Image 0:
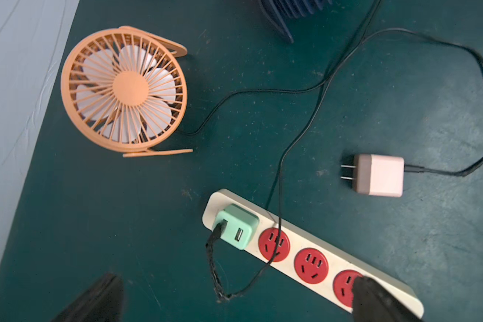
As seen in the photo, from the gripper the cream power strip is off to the right.
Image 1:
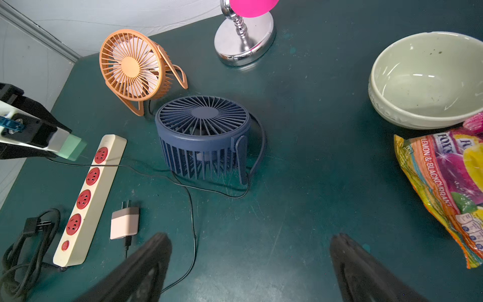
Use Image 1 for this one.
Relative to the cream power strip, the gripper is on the right.
